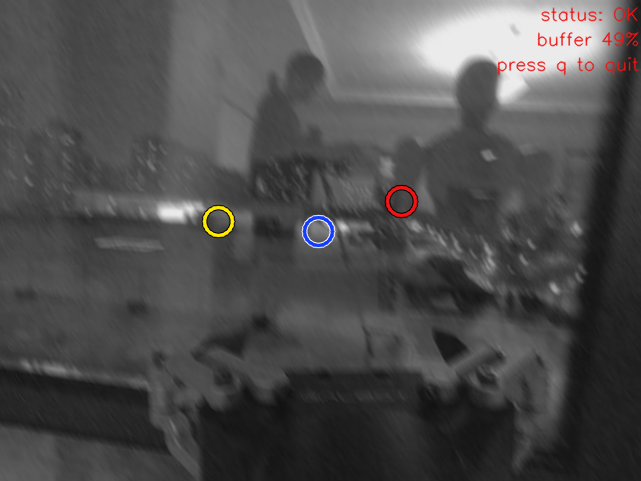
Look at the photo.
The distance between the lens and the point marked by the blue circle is 26 inches.
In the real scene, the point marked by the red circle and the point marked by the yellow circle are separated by 13 inches, point to point.
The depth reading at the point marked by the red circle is 25 inches.
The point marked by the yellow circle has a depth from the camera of 26 inches.
